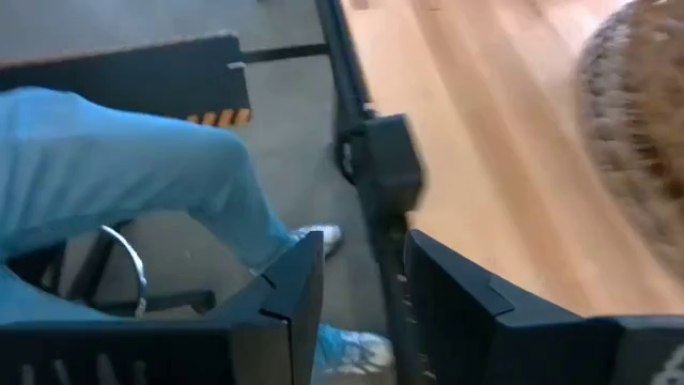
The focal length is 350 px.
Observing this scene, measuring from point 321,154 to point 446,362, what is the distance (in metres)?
1.148

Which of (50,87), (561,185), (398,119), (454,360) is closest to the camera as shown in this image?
(454,360)

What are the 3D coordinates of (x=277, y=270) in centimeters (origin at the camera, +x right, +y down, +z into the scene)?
(-1.4, 1.7, 7.7)

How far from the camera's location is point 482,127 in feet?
0.859

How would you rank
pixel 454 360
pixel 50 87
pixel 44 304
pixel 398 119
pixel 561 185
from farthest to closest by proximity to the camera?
pixel 50 87
pixel 44 304
pixel 561 185
pixel 398 119
pixel 454 360

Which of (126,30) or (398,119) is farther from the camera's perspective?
(126,30)

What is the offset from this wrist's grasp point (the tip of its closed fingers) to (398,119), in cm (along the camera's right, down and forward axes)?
(2.2, -5.9, 8.4)

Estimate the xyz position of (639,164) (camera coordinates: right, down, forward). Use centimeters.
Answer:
(20.9, -2.0, 24.0)

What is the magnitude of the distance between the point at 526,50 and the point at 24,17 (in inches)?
78.31

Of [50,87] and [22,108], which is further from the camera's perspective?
[50,87]

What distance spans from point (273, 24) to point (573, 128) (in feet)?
4.841

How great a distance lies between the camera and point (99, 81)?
1309mm

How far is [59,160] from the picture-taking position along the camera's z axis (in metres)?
0.421

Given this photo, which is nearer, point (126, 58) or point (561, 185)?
point (561, 185)

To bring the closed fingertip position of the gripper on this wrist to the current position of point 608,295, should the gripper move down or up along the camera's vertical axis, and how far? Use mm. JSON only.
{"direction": "down", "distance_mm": 44}

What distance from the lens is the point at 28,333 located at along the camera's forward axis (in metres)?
0.035

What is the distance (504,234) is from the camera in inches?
8.78

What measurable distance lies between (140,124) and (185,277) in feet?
2.089

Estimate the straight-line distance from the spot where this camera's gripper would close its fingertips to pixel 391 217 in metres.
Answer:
0.110

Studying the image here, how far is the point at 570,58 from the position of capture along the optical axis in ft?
0.985

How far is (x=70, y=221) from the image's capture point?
0.446 m

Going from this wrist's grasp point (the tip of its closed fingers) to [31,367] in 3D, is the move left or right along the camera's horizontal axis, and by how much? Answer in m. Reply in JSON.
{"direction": "left", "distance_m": 0.042}

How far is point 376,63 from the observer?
0.944ft

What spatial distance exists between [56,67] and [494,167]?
66.07 inches

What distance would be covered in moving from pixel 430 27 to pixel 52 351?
0.339 metres

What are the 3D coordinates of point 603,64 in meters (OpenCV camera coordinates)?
(0.219, -0.106, 0.287)

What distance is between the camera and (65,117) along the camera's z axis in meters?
0.442
